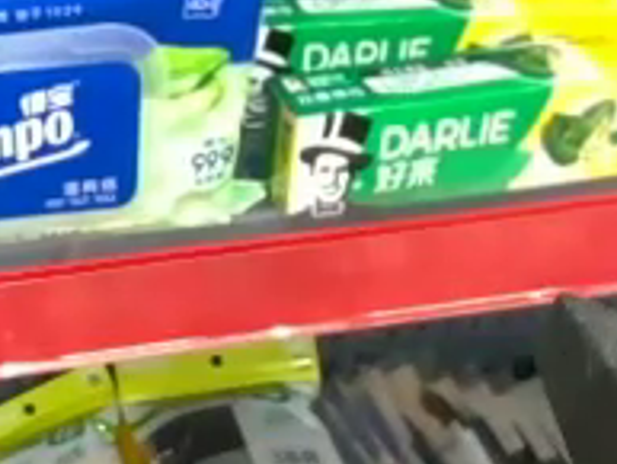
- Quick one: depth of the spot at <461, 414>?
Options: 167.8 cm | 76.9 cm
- 76.9 cm
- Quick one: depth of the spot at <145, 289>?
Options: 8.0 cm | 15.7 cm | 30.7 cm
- 30.7 cm
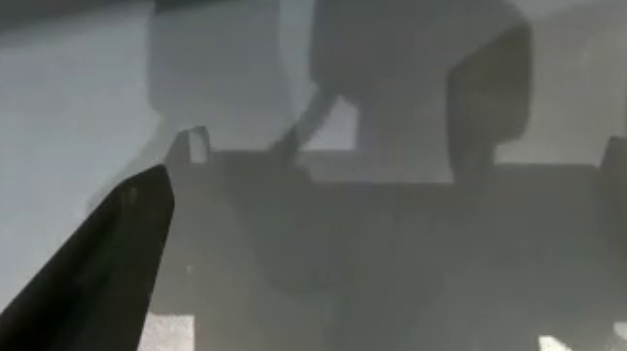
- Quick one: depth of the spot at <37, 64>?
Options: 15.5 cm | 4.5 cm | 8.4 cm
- 15.5 cm
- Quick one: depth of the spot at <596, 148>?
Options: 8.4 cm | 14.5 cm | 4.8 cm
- 14.5 cm
